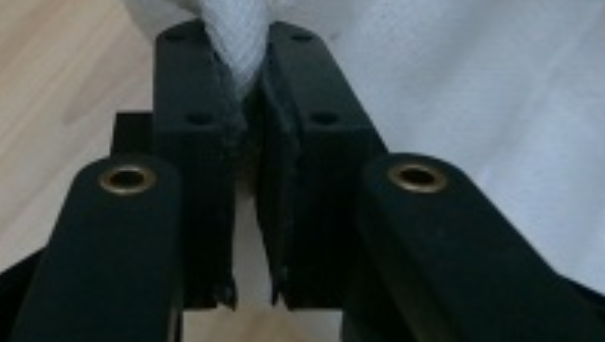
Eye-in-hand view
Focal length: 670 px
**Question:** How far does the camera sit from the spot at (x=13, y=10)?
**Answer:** about 22.3 cm

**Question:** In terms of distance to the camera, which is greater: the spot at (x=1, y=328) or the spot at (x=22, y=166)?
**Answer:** the spot at (x=22, y=166)

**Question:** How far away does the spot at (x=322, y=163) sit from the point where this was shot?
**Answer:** about 7.9 cm

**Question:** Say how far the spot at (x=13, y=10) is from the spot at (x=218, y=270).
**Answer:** about 18.1 cm

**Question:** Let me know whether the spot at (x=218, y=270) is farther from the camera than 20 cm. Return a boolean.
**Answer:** false

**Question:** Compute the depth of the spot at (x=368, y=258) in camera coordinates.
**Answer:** about 7.9 cm

